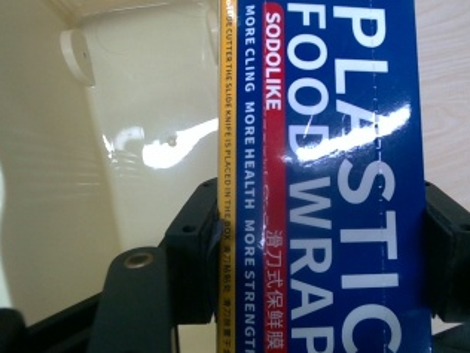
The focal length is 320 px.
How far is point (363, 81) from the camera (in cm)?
8.7
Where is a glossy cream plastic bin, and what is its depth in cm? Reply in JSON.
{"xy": [92, 112], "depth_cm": 31.6}
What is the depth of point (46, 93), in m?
0.25
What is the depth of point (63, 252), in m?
0.23
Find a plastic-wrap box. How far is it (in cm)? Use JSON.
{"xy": [323, 183], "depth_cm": 8.4}
